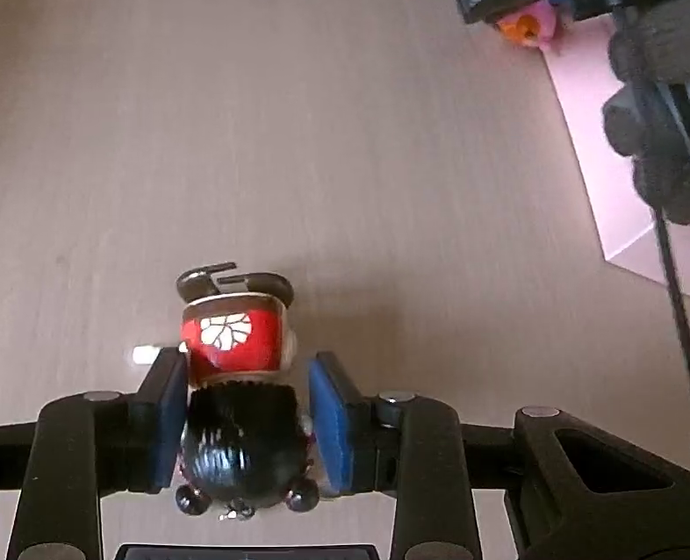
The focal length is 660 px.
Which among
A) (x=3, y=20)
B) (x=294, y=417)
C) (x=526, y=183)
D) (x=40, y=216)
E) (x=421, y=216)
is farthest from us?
(x=526, y=183)

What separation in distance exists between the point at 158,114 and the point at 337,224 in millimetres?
75

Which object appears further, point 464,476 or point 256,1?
point 256,1

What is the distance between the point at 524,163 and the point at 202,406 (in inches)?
9.21

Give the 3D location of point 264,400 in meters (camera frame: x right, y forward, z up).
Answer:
(-0.016, 0.137, -0.026)

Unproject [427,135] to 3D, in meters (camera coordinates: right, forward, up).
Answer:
(0.038, 0.289, 0.063)

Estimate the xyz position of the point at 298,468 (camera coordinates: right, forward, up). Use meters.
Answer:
(-0.009, 0.136, -0.040)

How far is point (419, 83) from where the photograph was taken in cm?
30.5

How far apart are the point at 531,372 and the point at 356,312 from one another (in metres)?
0.081

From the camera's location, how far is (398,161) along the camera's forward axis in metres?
0.269

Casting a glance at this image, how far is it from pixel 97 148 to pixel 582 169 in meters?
0.259

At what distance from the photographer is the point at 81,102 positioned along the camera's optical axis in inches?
7.99

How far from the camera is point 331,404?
121mm

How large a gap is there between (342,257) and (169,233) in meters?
0.062

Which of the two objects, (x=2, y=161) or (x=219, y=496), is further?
(x=2, y=161)

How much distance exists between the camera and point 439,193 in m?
0.274

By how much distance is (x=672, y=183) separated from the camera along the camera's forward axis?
23.3cm

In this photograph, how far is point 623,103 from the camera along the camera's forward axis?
24.0 centimetres

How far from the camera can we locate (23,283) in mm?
167

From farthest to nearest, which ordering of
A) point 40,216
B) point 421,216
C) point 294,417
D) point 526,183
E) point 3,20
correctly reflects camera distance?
1. point 526,183
2. point 421,216
3. point 3,20
4. point 40,216
5. point 294,417

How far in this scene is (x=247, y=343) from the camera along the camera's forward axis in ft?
0.478

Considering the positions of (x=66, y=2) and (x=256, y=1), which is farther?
(x=256, y=1)

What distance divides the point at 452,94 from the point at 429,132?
0.040 meters
